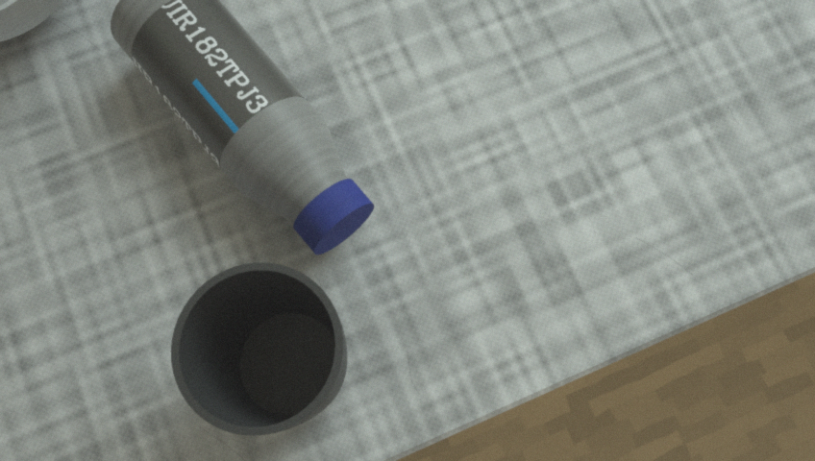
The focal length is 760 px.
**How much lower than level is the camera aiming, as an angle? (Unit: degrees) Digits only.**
76

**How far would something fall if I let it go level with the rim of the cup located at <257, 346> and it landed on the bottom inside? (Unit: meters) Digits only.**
0.070

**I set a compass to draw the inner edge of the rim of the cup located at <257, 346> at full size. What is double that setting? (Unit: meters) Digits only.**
0.048

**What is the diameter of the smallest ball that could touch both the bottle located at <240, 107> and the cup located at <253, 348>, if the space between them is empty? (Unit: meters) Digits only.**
0.018

